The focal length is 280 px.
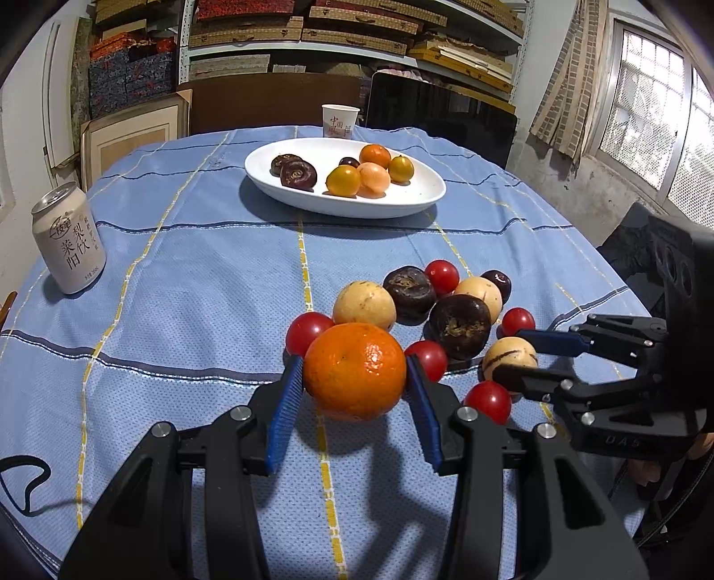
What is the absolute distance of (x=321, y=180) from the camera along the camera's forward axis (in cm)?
33.4

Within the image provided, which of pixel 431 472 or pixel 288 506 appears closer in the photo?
pixel 288 506

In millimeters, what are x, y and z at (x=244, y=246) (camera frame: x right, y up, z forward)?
(-96, 42, 228)

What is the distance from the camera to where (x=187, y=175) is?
1.073ft

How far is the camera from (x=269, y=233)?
0.246 metres

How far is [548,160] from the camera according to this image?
1204 millimetres

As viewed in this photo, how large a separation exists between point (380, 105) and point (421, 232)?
117.0cm

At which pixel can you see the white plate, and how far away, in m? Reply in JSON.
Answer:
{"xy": [415, 203], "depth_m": 0.252}

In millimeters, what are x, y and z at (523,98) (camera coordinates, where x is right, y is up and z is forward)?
(1118, 1287, 1190)

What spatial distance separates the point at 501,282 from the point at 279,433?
20.7 cm

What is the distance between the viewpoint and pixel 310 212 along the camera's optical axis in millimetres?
281

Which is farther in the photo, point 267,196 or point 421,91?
point 421,91

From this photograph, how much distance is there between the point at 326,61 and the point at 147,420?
153.4cm

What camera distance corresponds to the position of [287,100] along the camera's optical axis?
102.9 centimetres

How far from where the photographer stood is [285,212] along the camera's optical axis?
0.277 meters

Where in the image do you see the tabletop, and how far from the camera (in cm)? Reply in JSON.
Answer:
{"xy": [179, 277], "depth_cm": 19.0}

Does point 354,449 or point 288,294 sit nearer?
point 354,449

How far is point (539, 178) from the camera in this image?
1.313 meters

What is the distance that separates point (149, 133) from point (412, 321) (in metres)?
1.397
